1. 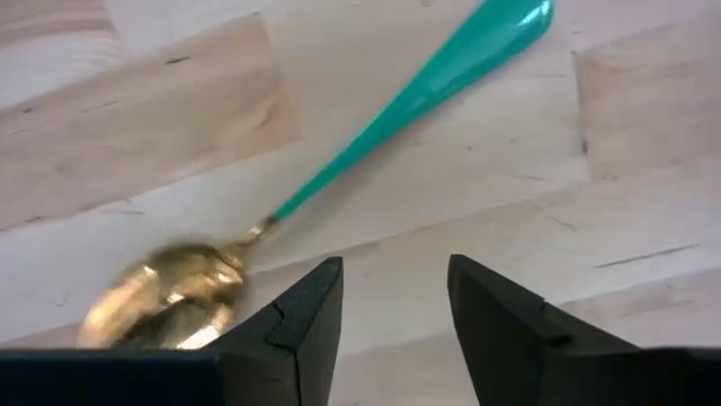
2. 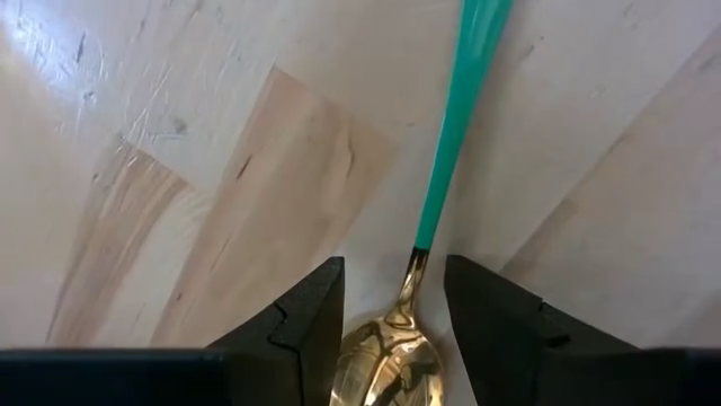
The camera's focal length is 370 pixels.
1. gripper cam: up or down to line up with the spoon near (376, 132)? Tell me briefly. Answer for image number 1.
The gripper should go up.
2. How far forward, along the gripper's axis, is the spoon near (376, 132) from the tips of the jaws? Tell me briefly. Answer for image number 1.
Around 28 mm to go.
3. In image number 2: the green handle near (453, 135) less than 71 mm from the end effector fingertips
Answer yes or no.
Yes.
